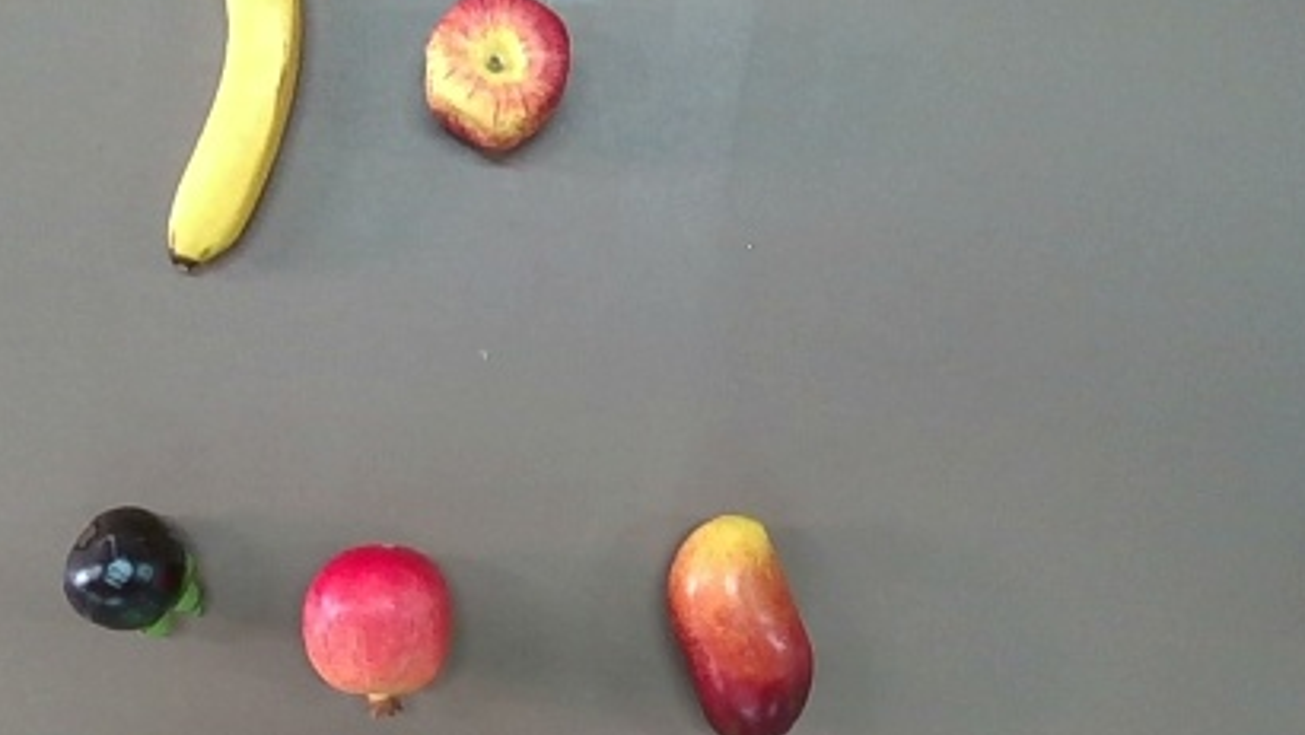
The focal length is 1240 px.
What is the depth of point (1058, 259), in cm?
62.9
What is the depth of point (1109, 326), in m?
0.635
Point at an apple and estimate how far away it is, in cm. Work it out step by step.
Position in the image: (501, 42)
Edge pixels: (431, 35), (560, 99)
Apparent span = √((560 − 431)² + (99 − 35)²) = 144 px
Physical span ≈ 6.6 cm
Distance from the camera = focal length × physical span ÷ apparent span = 1240 × 6.6 ÷ 144 = 56.8 cm
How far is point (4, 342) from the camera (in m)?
0.643
